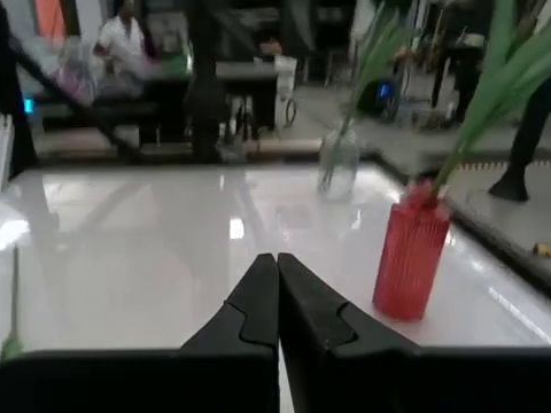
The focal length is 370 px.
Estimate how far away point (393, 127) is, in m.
4.64
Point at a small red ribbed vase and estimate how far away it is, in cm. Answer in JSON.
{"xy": [417, 230], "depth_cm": 32.9}
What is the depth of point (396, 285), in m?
0.36
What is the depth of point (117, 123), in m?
1.05
